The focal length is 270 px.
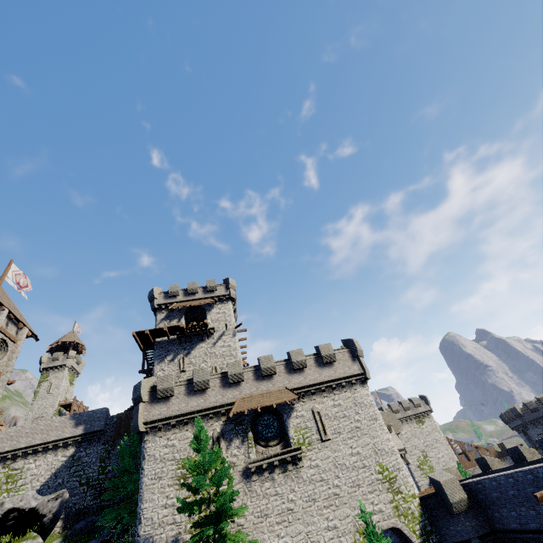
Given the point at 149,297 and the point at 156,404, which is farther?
the point at 149,297

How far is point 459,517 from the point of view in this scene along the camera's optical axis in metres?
18.4

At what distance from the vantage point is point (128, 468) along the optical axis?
25.3 meters

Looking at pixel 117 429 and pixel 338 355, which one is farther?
pixel 117 429

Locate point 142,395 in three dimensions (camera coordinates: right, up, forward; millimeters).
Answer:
(-10704, -10351, 22609)

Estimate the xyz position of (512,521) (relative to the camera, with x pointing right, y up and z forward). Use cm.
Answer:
(1477, -1534, 1667)

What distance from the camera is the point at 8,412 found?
74688mm

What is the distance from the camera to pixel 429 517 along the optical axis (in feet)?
63.3

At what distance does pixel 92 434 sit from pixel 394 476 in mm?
32661

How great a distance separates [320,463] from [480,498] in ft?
35.7

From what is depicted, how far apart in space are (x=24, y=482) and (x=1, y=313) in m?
18.9

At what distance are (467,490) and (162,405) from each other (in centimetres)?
2390

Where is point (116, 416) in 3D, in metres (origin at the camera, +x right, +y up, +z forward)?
(-19.23, -17.97, 33.72)

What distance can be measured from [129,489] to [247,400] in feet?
43.7

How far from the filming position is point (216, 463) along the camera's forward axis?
17.4 meters

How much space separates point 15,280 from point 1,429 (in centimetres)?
1694

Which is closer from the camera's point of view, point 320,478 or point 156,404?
point 320,478

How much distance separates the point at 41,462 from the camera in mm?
30156

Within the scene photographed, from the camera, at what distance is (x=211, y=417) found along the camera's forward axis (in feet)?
73.5

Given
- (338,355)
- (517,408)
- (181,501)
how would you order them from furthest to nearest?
1. (517,408)
2. (338,355)
3. (181,501)

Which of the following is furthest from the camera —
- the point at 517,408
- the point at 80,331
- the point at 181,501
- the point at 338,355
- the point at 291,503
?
the point at 80,331

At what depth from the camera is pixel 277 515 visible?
61.3ft

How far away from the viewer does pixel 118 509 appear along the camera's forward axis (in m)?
23.4
